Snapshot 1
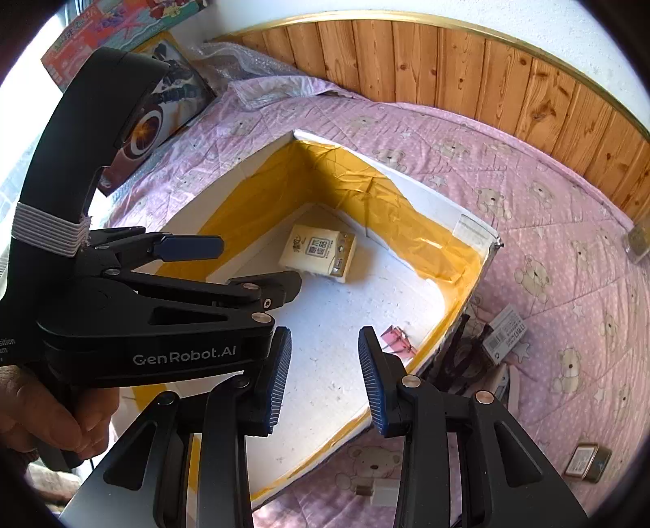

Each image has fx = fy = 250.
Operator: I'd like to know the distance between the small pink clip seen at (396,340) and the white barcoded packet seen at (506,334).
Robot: 4.7 inches.
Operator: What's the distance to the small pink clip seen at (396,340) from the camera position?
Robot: 8.0 inches.
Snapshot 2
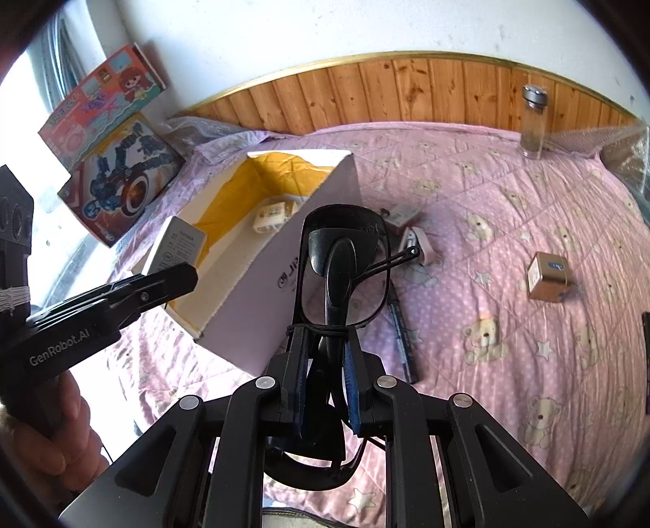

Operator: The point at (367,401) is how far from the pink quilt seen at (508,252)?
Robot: 13.4 inches.
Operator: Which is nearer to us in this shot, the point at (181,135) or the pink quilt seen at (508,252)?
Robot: The pink quilt seen at (508,252).
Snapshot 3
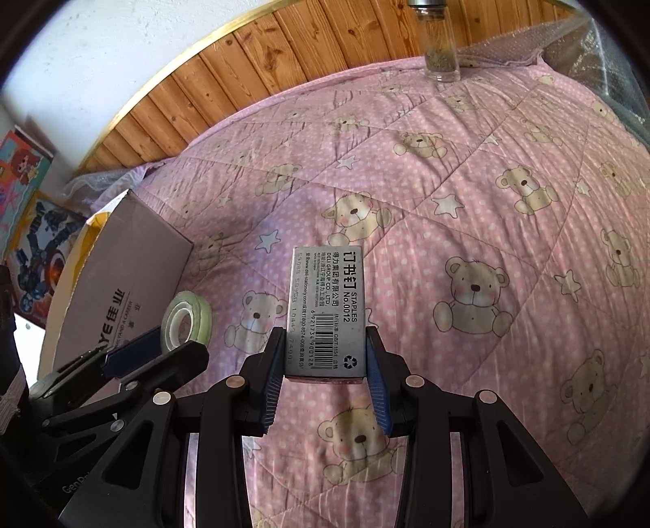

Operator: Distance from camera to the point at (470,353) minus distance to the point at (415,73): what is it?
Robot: -8.3 inches.
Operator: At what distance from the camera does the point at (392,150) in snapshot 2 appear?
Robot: 21.0 inches.
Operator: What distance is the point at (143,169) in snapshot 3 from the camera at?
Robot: 22.5 inches.
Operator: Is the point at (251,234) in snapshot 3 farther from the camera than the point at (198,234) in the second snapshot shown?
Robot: Yes.
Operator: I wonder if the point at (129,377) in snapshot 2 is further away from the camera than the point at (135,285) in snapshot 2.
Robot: Yes.
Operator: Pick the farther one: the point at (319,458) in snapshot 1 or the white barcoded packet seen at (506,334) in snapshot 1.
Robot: The white barcoded packet seen at (506,334) in snapshot 1.
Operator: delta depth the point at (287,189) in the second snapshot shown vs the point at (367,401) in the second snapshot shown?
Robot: 15.4 inches.
